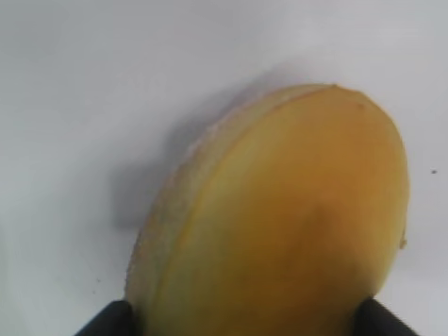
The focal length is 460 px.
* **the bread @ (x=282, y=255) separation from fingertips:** 3.2 cm
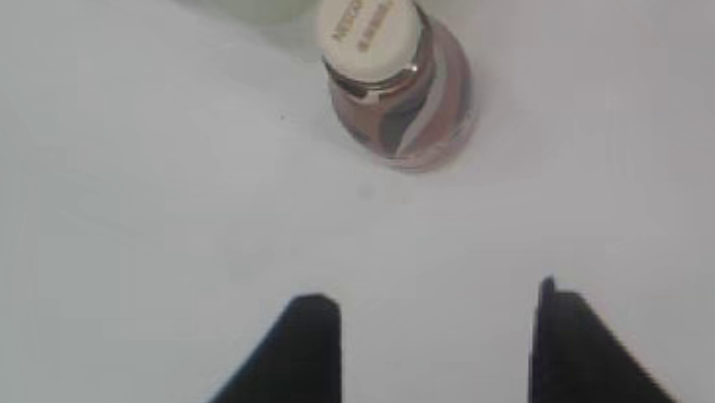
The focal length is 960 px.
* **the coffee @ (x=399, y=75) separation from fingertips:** 19.1 cm
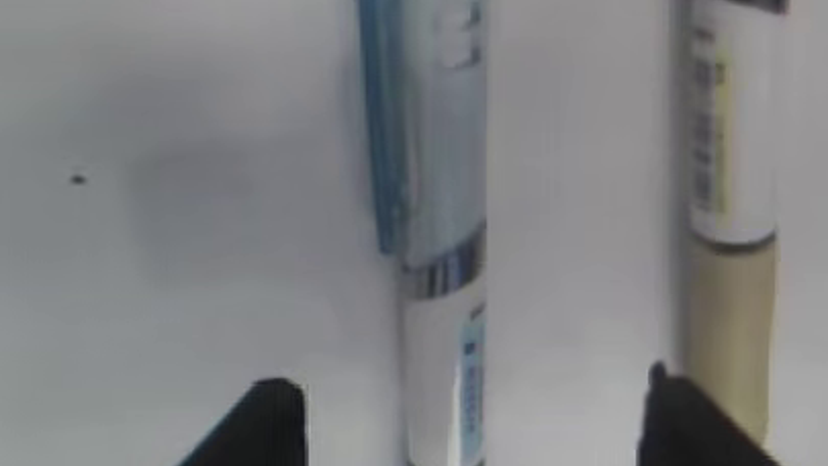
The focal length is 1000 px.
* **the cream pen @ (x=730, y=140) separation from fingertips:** 5.0 cm
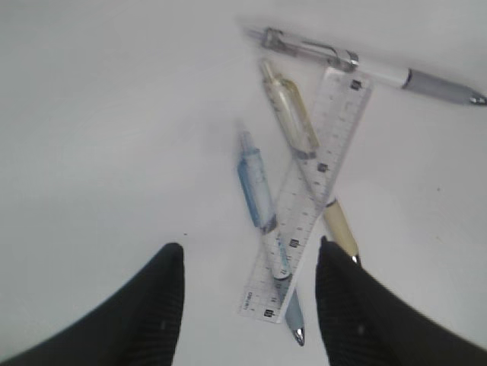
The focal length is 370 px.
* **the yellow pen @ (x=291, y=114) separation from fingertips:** 11.3 cm
